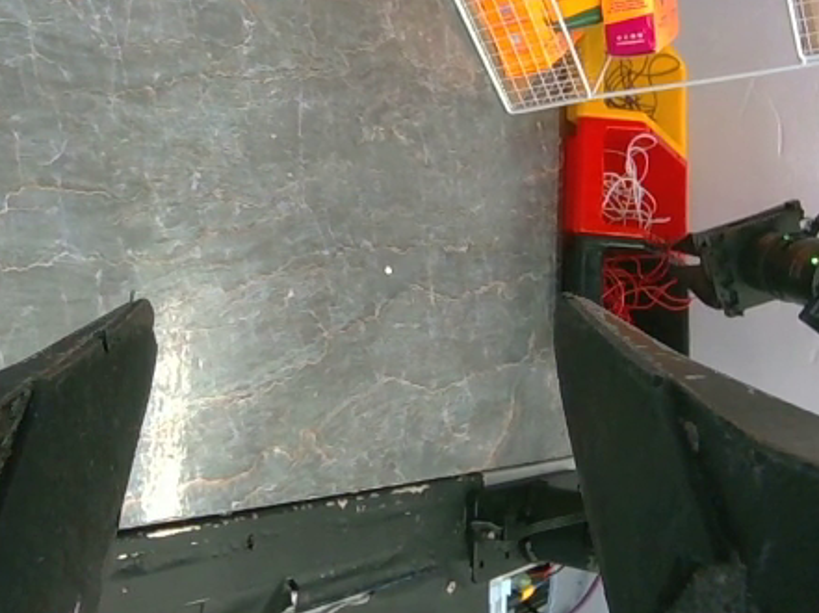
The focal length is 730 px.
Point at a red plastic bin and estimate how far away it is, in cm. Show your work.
Location: (597, 149)
Endpoints: (624, 237), (629, 122)
Apparent span = sqrt((629 - 624)^2 + (237 - 122)^2) = 115 px
Physical span ≈ 11.8 cm
Depth = focal length * physical span / apparent span = 730 * 11.8 / 115 = 74.9 cm
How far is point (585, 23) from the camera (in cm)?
61.9
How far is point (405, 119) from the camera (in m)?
0.549
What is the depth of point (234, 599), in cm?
39.3
